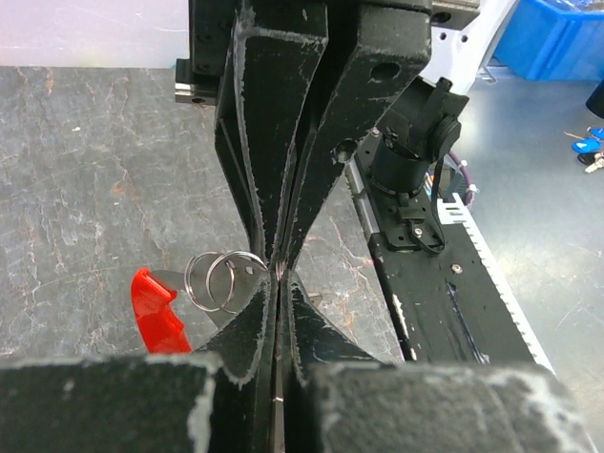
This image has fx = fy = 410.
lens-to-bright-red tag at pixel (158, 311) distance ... 7.3 inches
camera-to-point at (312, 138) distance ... 5.1 inches
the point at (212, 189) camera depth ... 18.5 inches
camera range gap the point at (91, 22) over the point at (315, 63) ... 19.0 inches
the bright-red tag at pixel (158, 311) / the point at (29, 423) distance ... 6.4 inches
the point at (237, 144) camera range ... 6.5 inches
